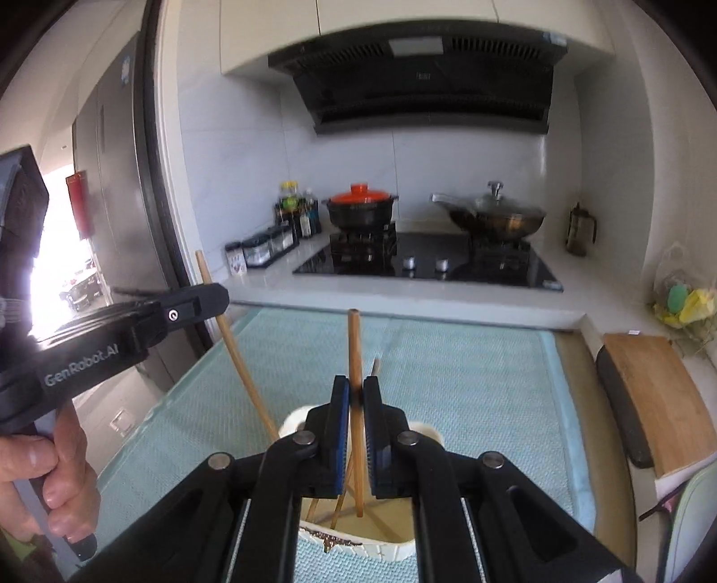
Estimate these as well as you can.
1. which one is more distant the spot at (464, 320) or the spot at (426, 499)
The spot at (464, 320) is further away.
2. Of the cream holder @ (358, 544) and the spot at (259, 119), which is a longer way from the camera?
The more distant is the spot at (259, 119).
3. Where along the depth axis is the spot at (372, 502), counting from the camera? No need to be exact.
Depth: 25 cm.
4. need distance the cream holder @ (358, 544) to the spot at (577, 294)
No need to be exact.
roughly 71 cm
